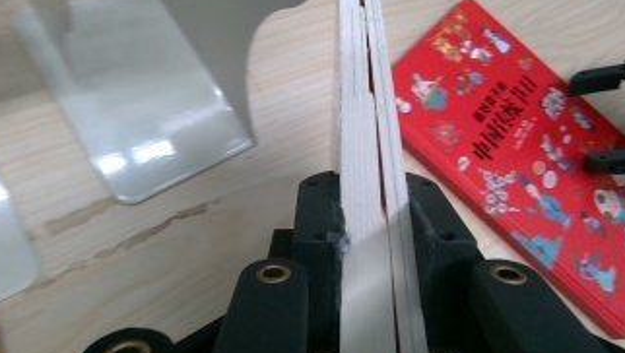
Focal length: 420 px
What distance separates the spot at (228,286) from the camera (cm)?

22.6

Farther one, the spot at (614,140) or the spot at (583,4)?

spot at (583,4)

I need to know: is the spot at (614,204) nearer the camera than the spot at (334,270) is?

no

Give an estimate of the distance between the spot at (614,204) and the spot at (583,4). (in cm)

25.0

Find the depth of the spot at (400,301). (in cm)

7.7

